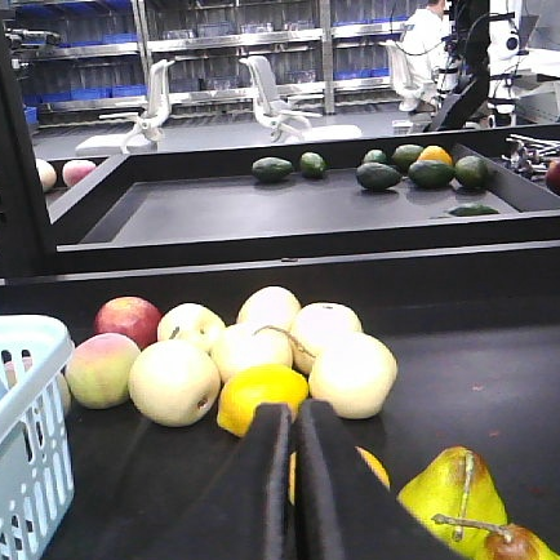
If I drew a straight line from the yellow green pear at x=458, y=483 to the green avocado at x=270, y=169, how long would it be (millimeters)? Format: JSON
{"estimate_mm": 1164}
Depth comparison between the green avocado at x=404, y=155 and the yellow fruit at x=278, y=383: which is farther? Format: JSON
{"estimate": "green avocado"}
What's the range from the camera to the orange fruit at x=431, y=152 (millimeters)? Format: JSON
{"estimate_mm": 1402}
